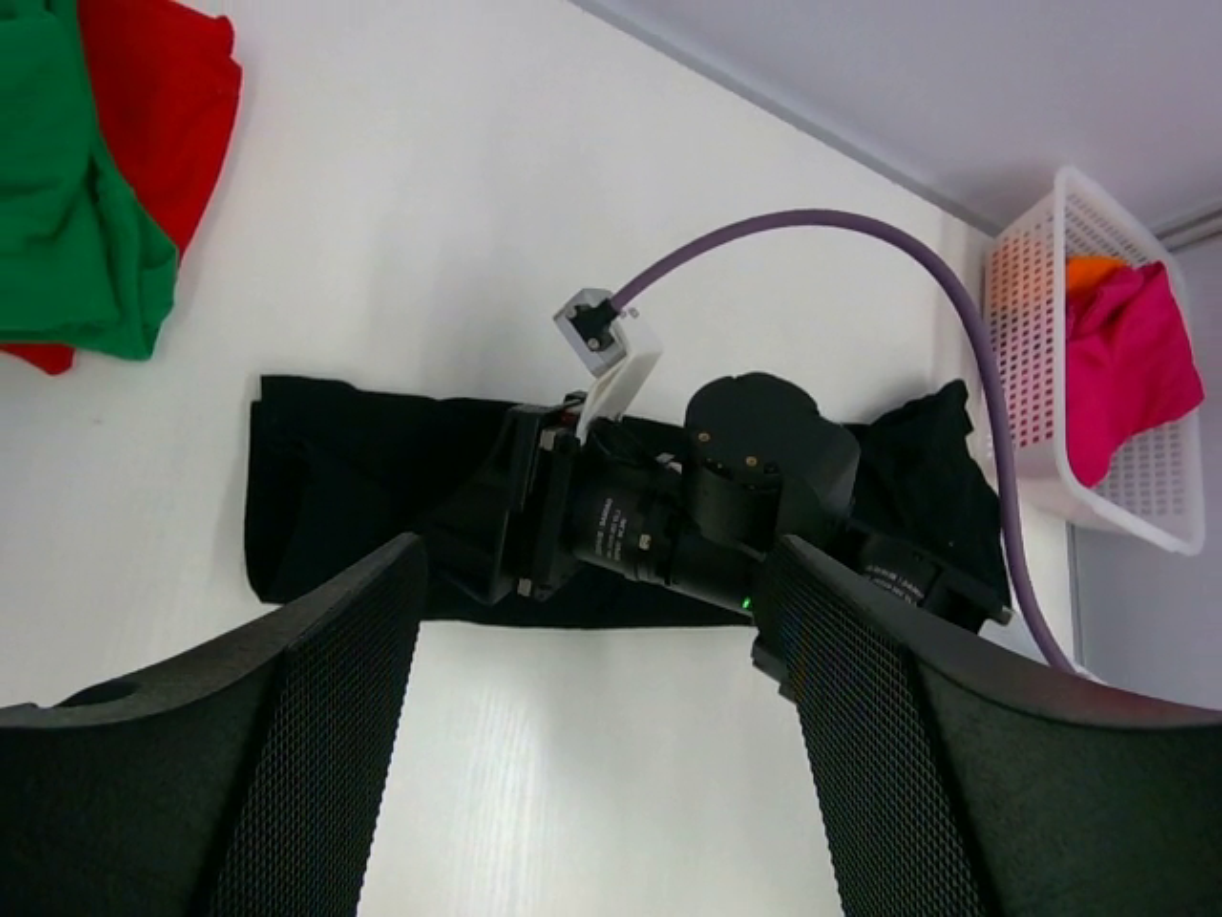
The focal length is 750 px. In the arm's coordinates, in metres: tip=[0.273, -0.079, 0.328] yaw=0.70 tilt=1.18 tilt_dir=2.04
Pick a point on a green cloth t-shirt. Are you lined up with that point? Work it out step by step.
Green cloth t-shirt: at (86, 258)
Going straight down, the gripper lands at: (323, 615)
Gap right in the image ≈ -0.129 m
Gap up in the image ≈ 0.159 m
Image right, in the arm's axes = (cos(yaw), sin(yaw)) = (cos(0.70), sin(0.70)) = (0.765, 0.644)
Image up, in the arm's axes = (-sin(yaw), cos(yaw)) = (-0.644, 0.765)
Move = gap right × image right + gap up × image up = -0.129 × (0.765, 0.644) + 0.159 × (-0.644, 0.765) = (-0.201, 0.039) m
New position = tip + move = (0.273, -0.079) + (-0.201, 0.039) = (0.072, -0.040) m
Distance to move = √((-0.201)² + 0.039²) = 0.205 m
Lined up (within 0.02 m)? 0.205 ≥ 0.02, so no
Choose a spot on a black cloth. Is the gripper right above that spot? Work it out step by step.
Black cloth: at (350, 463)
Going straight down, the gripper lands at: (323, 615)
Gap right in the image ≈ 0.007 m
Gap up in the image ≈ 0.087 m
Image right, in the arm's axes = (cos(yaw), sin(yaw)) = (cos(0.70), sin(0.70)) = (0.765, 0.644)
Image up, in the arm's axes = (-sin(yaw), cos(yaw)) = (-0.644, 0.765)
Move = gap right × image right + gap up × image up = 0.007 × (0.765, 0.644) + 0.087 × (-0.644, 0.765) = (-0.051, 0.071) m
New position = tip + move = (0.273, -0.079) + (-0.051, 0.071) = (0.222, -0.008) m
Distance to move = √((-0.051)² + 0.071²) = 0.087 m
Lined up (within 0.02 m)? 0.087 ≥ 0.02, so no
